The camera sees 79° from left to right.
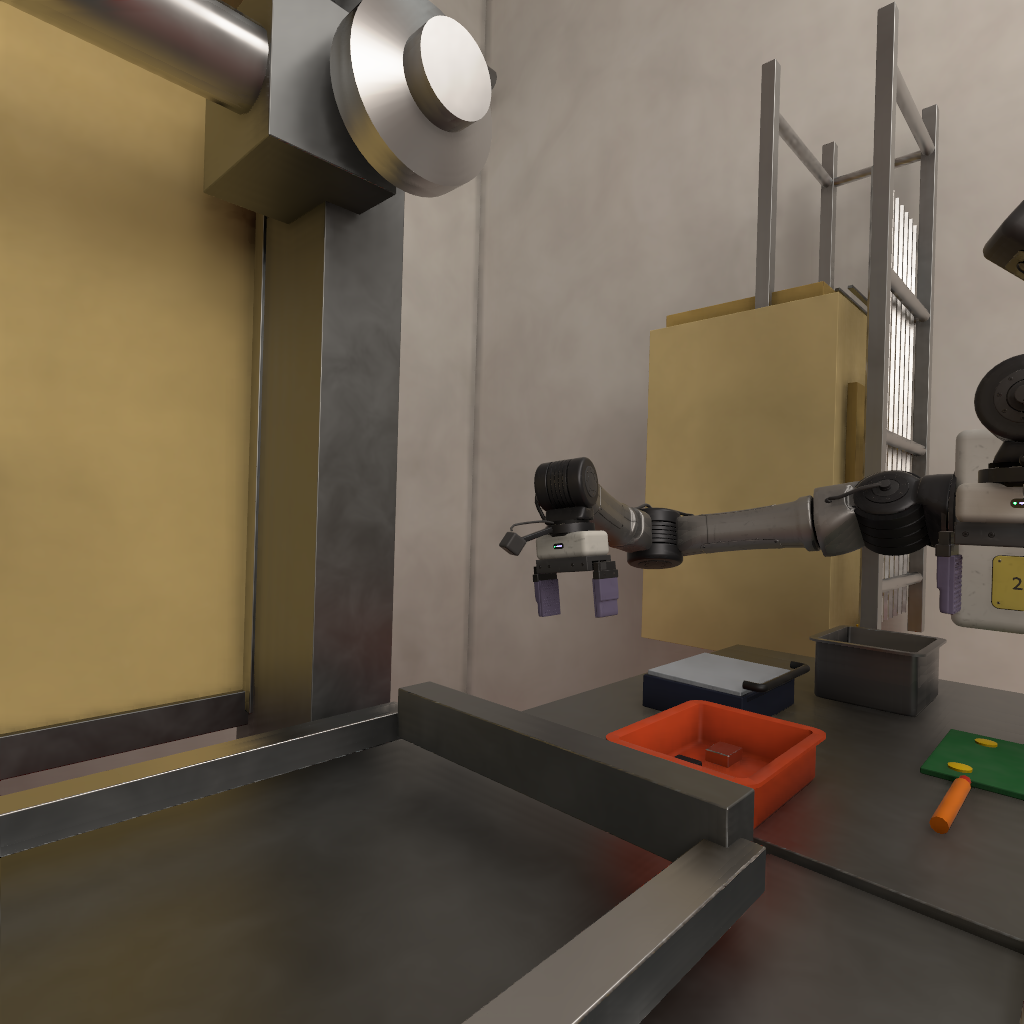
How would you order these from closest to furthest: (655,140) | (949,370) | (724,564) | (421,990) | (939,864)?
1. (421,990)
2. (939,864)
3. (724,564)
4. (949,370)
5. (655,140)

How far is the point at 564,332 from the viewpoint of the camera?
2767 mm

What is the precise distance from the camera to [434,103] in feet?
2.149

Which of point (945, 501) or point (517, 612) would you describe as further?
point (517, 612)

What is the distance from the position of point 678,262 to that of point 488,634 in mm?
1859

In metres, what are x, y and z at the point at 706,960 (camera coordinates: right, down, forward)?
(0.136, 0.313, 0.434)

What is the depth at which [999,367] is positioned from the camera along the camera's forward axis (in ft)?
1.690

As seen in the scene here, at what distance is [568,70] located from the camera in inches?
109.48

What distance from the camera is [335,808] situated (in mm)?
638

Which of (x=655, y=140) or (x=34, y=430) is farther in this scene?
(x=655, y=140)

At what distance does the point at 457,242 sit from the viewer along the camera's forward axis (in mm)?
3063

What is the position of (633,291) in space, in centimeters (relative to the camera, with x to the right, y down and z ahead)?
(49.2, -89.3, 252.1)

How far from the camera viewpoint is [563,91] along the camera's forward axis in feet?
9.182

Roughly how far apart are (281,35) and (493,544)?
8.186ft

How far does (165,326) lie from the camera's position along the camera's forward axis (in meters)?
0.821

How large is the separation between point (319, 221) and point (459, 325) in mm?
2365

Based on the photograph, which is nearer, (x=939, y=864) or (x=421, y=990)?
(x=421, y=990)

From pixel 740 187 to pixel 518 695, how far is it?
2272mm

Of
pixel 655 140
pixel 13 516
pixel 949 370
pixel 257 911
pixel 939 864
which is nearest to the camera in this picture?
pixel 257 911

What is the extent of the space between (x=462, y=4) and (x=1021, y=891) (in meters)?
3.841

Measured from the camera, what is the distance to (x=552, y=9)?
9.363 feet

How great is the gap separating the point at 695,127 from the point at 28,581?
8.389 ft

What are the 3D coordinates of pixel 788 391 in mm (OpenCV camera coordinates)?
(672, -293, 1513)
